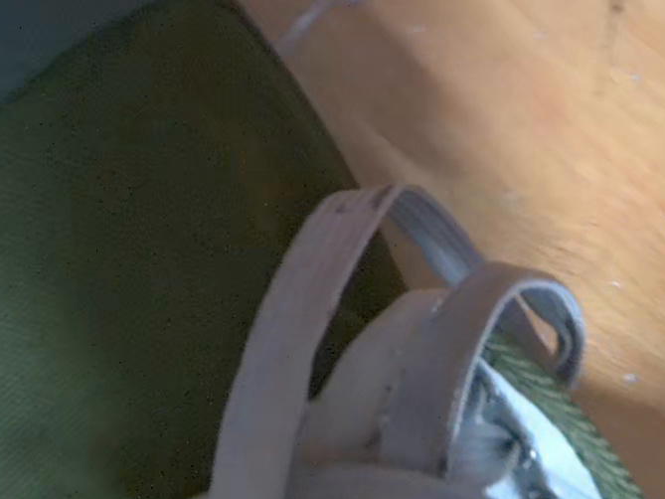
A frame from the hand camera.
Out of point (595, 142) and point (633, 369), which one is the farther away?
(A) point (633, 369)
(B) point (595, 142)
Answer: A
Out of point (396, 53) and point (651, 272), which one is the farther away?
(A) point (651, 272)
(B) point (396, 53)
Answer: A
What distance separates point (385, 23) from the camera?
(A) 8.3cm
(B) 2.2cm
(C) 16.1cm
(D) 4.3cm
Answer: C
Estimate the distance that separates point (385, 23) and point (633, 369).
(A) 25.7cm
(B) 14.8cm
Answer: B
